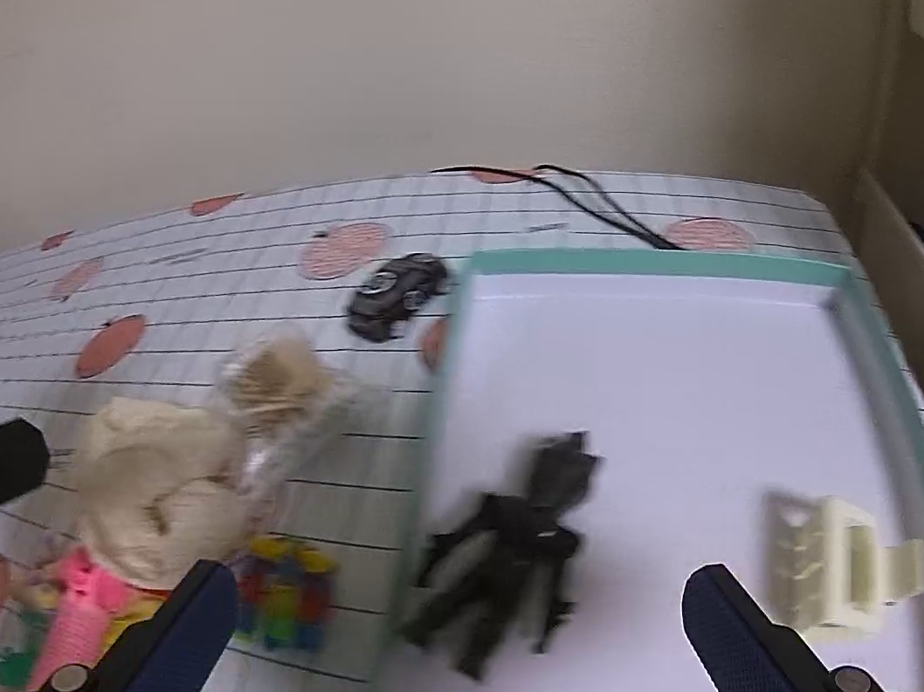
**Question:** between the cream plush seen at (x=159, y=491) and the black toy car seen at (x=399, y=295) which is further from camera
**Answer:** The black toy car, by depth.

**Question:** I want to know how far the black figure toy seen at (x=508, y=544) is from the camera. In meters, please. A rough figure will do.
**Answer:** 0.18m.

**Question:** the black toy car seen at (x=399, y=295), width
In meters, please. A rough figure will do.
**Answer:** Something like 0.03m.

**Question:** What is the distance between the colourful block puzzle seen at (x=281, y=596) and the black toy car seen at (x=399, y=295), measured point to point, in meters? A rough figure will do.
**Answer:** My estimate is 0.16m.

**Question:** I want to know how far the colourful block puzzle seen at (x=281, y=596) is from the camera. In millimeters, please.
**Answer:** I'd say 168mm.

